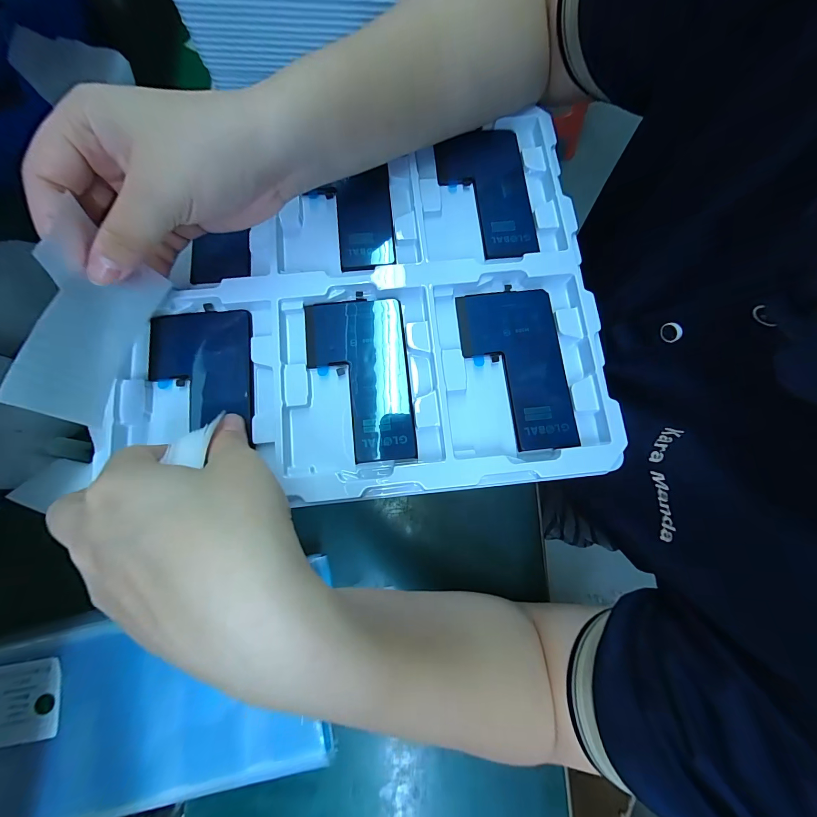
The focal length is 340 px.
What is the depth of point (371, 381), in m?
0.220
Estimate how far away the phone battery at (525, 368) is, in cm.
22.8
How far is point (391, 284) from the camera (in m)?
0.222
